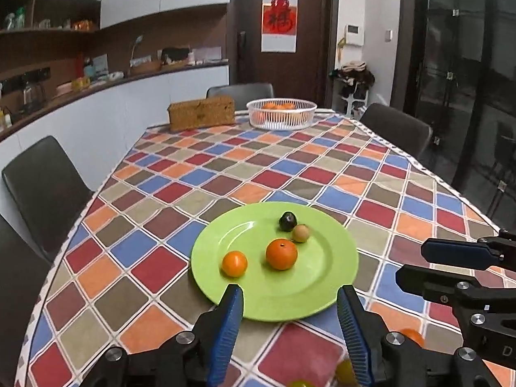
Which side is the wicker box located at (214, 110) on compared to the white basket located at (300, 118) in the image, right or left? left
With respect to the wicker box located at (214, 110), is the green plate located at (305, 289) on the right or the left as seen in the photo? right
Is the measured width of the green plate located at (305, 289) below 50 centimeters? yes
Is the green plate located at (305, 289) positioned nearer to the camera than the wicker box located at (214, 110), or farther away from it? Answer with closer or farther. closer
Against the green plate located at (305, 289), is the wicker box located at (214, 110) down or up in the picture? up
